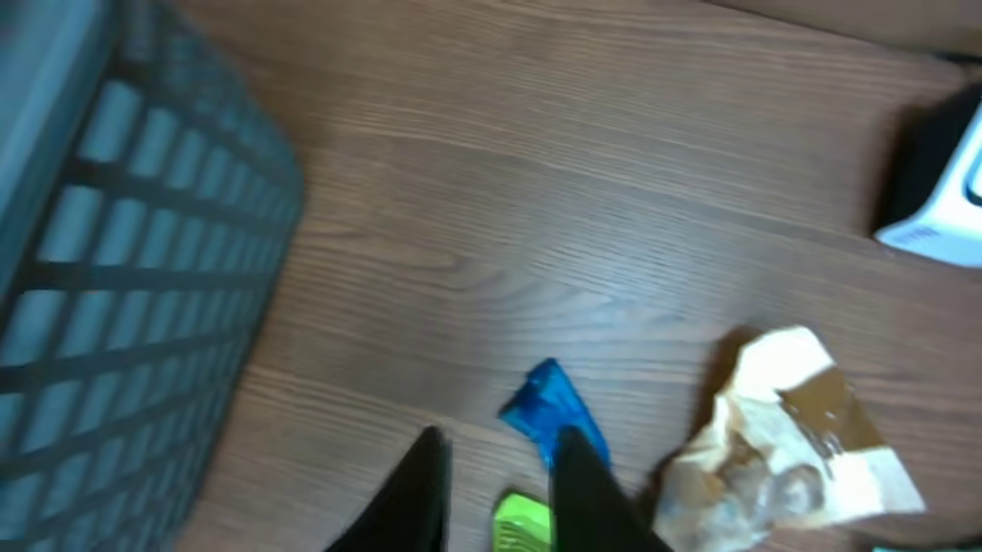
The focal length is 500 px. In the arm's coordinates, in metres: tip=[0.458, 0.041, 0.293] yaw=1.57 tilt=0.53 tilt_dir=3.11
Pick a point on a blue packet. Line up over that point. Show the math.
Blue packet: at (543, 408)
Going straight down, the gripper lands at: (485, 349)
Gap right in the picture: about 0.043 m
Gap up in the picture: about -0.040 m
Picture right, in the arm's axes = (cos(yaw), sin(yaw)) = (cos(1.57), sin(1.57)) = (0.001, 1.000)
Picture up, in the arm's axes = (-sin(yaw), cos(yaw)) = (-1.000, 0.001)
Move = gap right * picture right + gap up * picture up = 0.043 * (0.001, 1.000) + (-0.040) * (-1.000, 0.001) = (0.040, 0.043) m
Target = tip + move = (0.458, 0.041) + (0.040, 0.043) = (0.498, 0.084) m
Length of the move = sqrt(0.040^2 + 0.043^2) = 0.059 m
Lined up already (within 0.02 m)? 0.059 >= 0.02, so no
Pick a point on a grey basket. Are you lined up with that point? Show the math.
Grey basket: at (151, 192)
Going straight down, the gripper lands at: (485, 349)
Gap right in the picture: about -0.134 m
Gap up in the picture: about 0.075 m
Picture right, in the arm's axes = (cos(yaw), sin(yaw)) = (cos(1.57), sin(1.57)) = (0.001, 1.000)
Picture up, in the arm's axes = (-sin(yaw), cos(yaw)) = (-1.000, 0.001)
Move = gap right * picture right + gap up * picture up = -0.134 * (0.001, 1.000) + 0.075 * (-1.000, 0.001) = (-0.075, -0.134) m
Target = tip + move = (0.458, 0.041) + (-0.075, -0.134) = (0.383, -0.093) m
Length of the move = sqrt((-0.075)^2 + (-0.134)^2) = 0.154 m
Lined up (within 0.02 m)? 0.154 >= 0.02, so no
